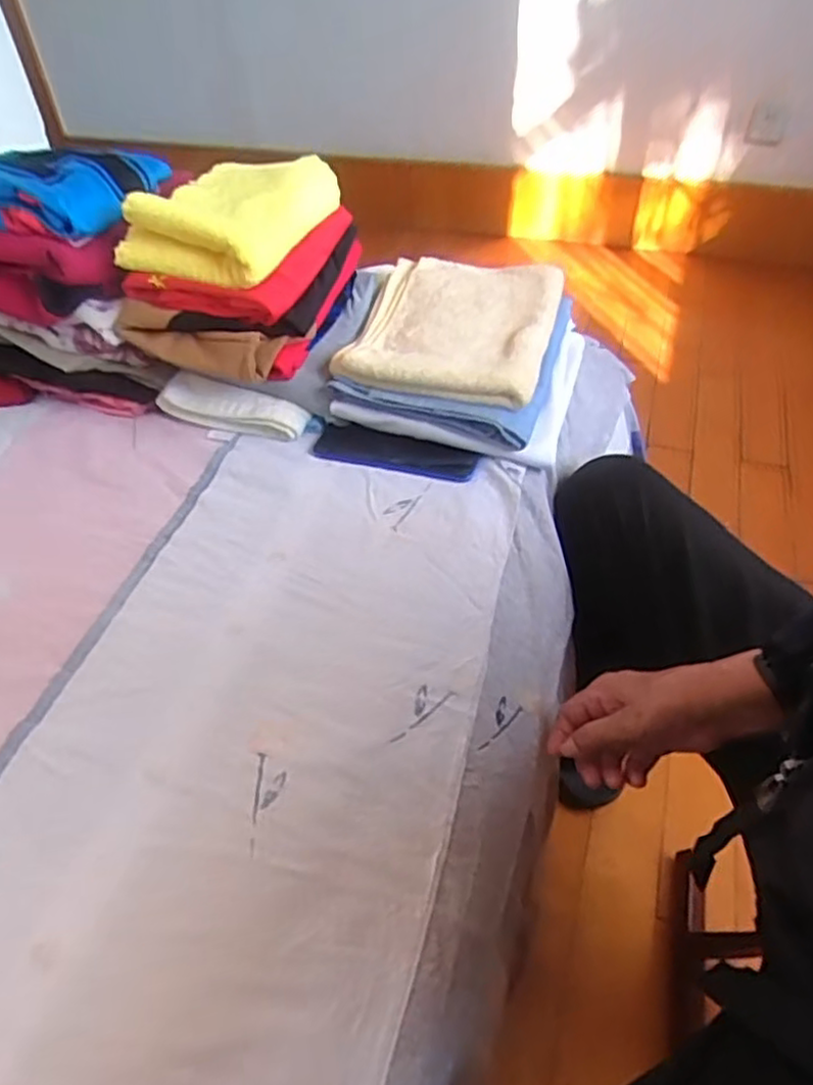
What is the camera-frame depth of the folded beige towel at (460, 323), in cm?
76.2
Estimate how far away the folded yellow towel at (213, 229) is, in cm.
71.1
